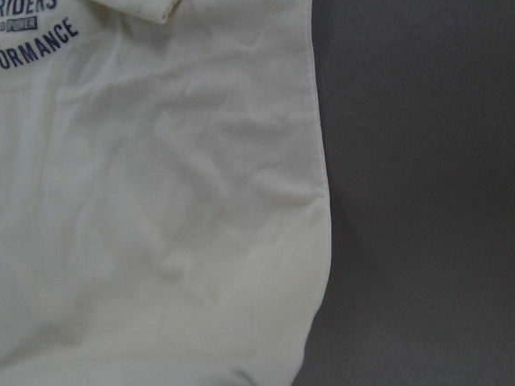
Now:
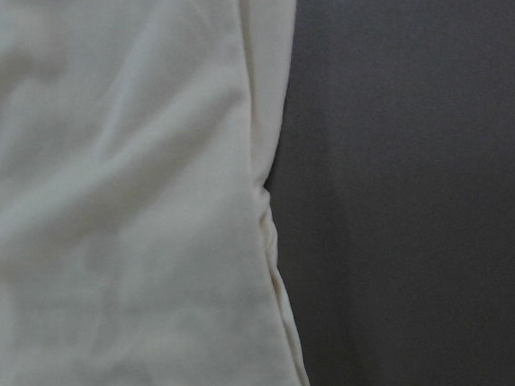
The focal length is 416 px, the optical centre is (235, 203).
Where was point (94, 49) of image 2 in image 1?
out of view
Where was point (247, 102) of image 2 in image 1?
out of view
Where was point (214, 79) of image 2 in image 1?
out of view
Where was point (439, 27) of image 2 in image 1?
out of view
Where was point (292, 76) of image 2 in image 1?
out of view
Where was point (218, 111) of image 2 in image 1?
out of view
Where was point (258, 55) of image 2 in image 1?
out of view
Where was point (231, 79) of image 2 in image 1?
out of view
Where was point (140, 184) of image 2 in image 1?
out of view
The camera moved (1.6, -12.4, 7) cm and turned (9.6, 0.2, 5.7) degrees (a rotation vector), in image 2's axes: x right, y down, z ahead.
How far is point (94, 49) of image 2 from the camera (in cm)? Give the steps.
In image 1: out of view, so can't triangulate
Depth by eye ≈ 16.9 cm
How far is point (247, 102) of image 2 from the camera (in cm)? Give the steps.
In image 1: out of view, so can't triangulate
Depth by eye ≈ 15.5 cm
